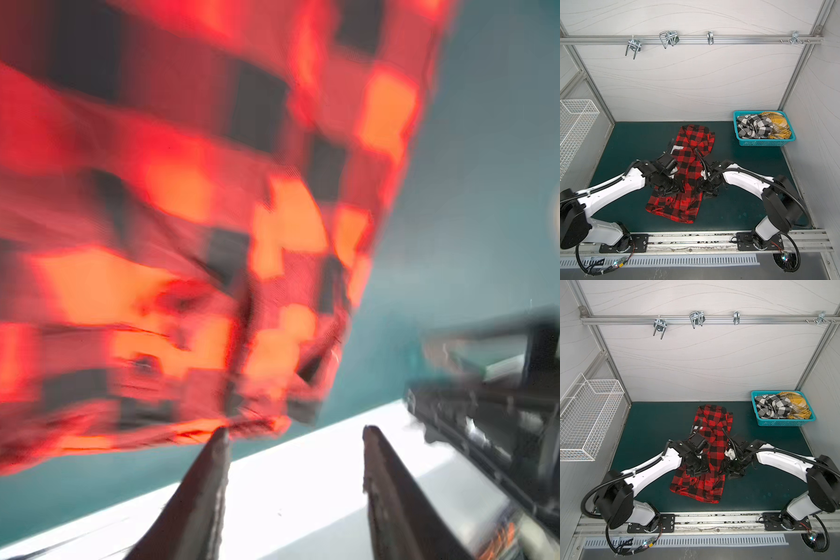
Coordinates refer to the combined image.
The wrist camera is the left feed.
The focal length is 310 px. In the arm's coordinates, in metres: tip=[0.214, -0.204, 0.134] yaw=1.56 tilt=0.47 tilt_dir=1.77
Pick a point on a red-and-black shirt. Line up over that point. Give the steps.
Red-and-black shirt: pixel (143, 218)
Going straight down, the gripper lands at: (207, 297)
Error right in the picture: about -0.028 m
Error up in the picture: about 0.049 m
Picture right, in the arm's axes = (cos(yaw), sin(yaw)) = (cos(1.56), sin(1.56)) = (0.011, 1.000)
Picture up, in the arm's axes = (-sin(yaw), cos(yaw)) = (-1.000, 0.011)
Move = error right * picture right + error up * picture up = -0.028 * (0.011, 1.000) + 0.049 * (-1.000, 0.011) = (-0.049, -0.027) m
Target = tip + move = (0.214, -0.204) + (-0.049, -0.027) = (0.165, -0.231) m
Distance to move = sqrt((-0.049)^2 + (-0.027)^2) = 0.056 m
Lined up to begin with (within 0.02 m)? 0.056 >= 0.02, so no
